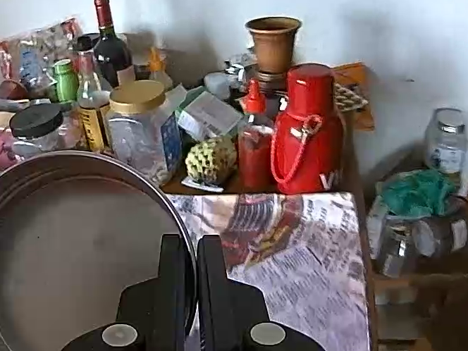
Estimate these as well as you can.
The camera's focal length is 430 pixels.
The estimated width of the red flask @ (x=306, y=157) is 9.5 cm.
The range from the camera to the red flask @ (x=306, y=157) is 56.2 cm.
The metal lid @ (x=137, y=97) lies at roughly 64.1 cm from the camera.
